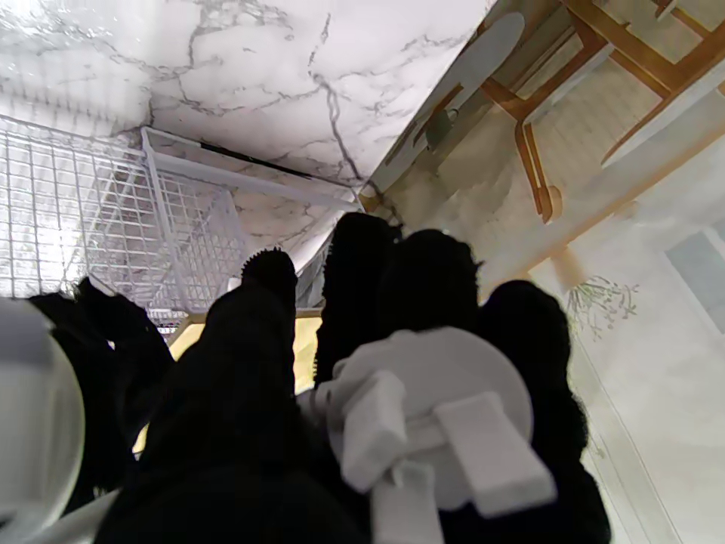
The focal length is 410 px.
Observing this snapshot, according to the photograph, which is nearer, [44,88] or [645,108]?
[44,88]

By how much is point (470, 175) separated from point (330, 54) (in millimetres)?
361

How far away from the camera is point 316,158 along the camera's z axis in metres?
0.45

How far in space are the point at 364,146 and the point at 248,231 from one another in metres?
0.18

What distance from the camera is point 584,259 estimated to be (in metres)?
0.50

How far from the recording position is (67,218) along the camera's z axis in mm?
379

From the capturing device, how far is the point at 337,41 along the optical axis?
34.1cm

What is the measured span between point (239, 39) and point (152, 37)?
6.0cm

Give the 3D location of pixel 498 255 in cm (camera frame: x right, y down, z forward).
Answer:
(19.2, -2.2, 59.6)

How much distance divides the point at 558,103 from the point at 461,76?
0.643 feet

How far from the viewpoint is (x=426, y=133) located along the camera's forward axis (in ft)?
2.43

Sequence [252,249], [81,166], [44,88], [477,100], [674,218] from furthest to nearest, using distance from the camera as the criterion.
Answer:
[477,100]
[252,249]
[674,218]
[81,166]
[44,88]

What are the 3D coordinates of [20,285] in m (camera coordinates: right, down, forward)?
(-0.370, 0.015, 0.428)

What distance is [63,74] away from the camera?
27.6 centimetres

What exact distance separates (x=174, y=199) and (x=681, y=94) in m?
0.51

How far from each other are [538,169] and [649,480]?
0.38 metres

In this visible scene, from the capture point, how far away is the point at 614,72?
493 millimetres

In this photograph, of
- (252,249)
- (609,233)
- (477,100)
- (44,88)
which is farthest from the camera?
(477,100)

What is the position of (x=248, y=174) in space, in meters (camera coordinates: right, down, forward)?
(-0.117, -0.098, 0.420)

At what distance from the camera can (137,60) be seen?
0.948 feet

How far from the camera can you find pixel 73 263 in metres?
0.43

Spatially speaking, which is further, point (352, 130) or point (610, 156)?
point (610, 156)

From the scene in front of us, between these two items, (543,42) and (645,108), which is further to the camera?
(543,42)
